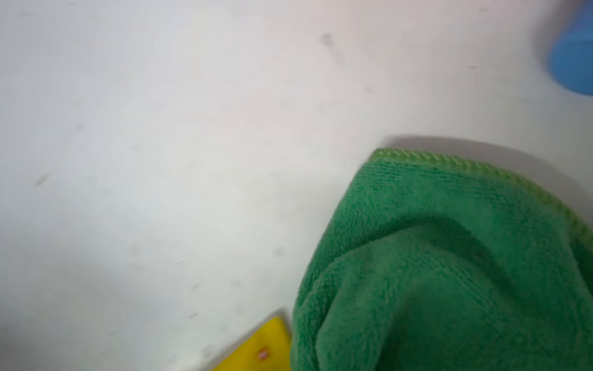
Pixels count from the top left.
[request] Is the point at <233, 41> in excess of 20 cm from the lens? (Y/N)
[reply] N
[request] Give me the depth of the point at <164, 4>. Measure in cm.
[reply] Somewhere near 15.9 cm.
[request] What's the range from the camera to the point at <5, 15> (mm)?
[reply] About 190 mm.
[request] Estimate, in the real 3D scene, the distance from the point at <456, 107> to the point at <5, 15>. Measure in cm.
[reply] 25.7 cm or so.
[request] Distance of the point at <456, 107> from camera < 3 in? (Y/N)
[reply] N
